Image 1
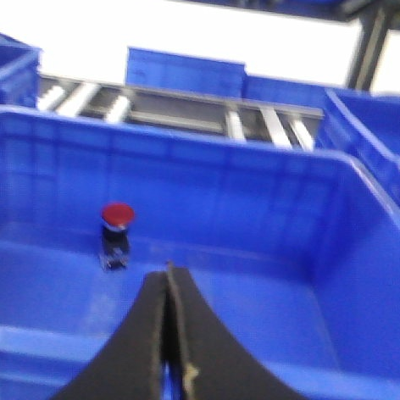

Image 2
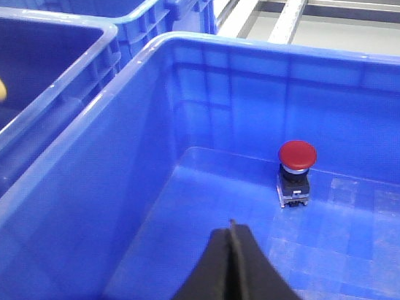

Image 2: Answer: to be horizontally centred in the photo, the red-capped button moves left.
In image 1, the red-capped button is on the left.
